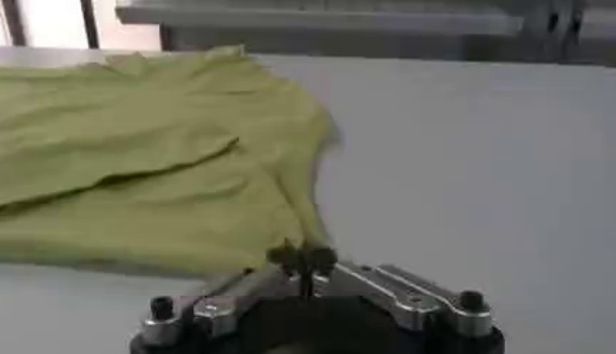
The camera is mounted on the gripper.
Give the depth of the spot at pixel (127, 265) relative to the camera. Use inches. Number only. 8.9
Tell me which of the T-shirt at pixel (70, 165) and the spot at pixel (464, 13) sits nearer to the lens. T-shirt at pixel (70, 165)
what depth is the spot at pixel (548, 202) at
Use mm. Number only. 283
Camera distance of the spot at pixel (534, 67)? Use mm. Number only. 512
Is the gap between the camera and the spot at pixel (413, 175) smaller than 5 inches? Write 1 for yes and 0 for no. 0
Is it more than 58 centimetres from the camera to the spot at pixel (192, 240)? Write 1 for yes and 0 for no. 0
